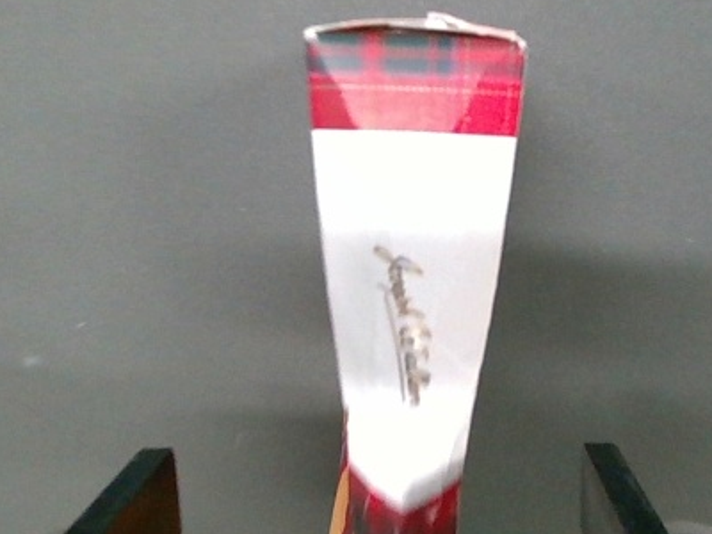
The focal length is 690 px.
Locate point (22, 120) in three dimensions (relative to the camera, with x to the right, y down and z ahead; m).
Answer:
(-0.112, -0.050, 0.243)

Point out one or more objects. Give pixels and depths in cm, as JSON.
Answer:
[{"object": "box", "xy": [417, 258], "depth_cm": 13.3}]

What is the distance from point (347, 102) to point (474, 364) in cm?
5.9

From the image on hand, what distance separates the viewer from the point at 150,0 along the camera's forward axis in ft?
0.741

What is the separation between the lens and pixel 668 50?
20.9 cm

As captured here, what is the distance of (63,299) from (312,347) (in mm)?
91

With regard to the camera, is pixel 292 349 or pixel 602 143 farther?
pixel 292 349

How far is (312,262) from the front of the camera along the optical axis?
24.4cm

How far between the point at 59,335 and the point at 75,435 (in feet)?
0.132

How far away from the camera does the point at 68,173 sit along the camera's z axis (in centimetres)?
24.6

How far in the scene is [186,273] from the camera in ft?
0.824

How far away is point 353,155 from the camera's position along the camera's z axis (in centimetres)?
13.0

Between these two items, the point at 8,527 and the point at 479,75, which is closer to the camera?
the point at 479,75

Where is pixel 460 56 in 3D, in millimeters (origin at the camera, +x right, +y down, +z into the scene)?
(19, -39, 123)

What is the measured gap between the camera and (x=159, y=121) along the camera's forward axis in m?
0.237

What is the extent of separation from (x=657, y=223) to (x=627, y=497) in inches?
5.11

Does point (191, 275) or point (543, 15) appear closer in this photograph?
point (543, 15)

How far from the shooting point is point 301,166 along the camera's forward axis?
9.26 inches
